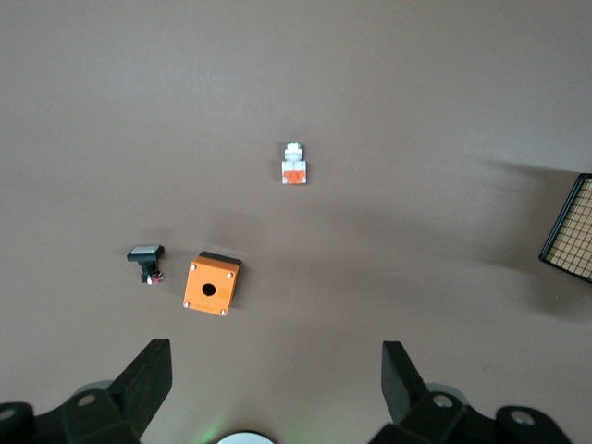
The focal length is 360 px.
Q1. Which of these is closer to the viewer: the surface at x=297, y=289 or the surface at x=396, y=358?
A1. surface at x=396, y=358

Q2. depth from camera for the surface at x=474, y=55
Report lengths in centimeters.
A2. 54.5

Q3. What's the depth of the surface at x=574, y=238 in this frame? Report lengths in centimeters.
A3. 56.3

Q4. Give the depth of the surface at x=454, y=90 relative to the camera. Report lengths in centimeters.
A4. 55.6

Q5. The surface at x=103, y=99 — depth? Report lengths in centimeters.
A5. 55.8

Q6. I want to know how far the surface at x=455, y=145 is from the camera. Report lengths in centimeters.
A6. 57.5

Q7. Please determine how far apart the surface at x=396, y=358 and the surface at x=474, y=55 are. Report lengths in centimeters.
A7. 56.7

